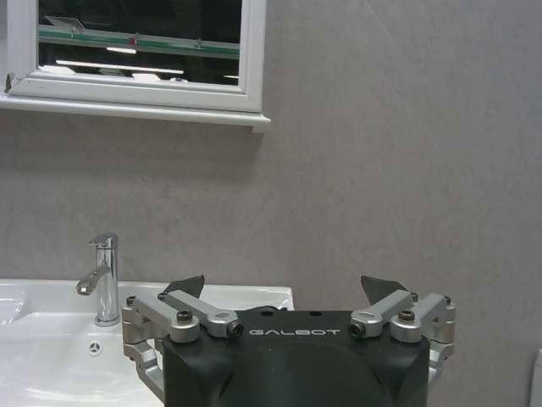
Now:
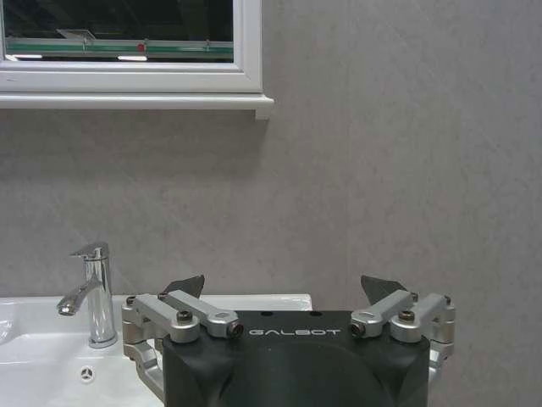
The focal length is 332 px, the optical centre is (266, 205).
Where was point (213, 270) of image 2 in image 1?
[208, 263]
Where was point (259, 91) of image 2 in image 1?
[258, 111]
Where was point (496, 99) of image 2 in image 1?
[458, 127]
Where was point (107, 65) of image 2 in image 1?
[123, 79]
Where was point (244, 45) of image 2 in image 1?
[248, 71]
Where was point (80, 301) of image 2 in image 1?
[95, 283]
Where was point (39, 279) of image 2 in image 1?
[49, 264]
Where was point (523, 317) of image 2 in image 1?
[471, 314]
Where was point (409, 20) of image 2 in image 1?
[388, 55]
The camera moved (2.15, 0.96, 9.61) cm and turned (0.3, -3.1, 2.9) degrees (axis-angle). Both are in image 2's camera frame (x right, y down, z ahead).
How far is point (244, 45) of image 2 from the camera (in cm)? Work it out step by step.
Match in image 1: (248, 71)
Lens distortion: small
Without the rotation = (248, 71) rotated by (-0.3, 3.1, -2.9) degrees = (259, 74)
Shift in y = 74 − 45 = 29 px
Pixels from centre = 74 − 205 = -131 px
Depth = (focal length × move down − pixels from centre × move ahead) / shift = (332 × 0.96 − (-131) × 9.61) / 29 = (318.72 − (-1258.91)) / 29 = 1577.63 / 29 = 54.4 cm
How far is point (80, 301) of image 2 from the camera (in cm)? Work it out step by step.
Match in image 1: (95, 283)
Lens distortion: small
Without the rotation = (95, 283) rotated by (-0.3, 3.1, -2.9) degrees = (121, 291)
Shift in x = 121 − 80 = 41 px
Pixels from centre = 121 − 266 = -145 px
Depth = (focal length × move right − pixels from centre × move ahead) / shift = (332 × 2.15 − (-145) × 9.61) / 41 = (713.8 − (-1393.45)) / 41 = 2107.25 / 41 = 51.4 cm
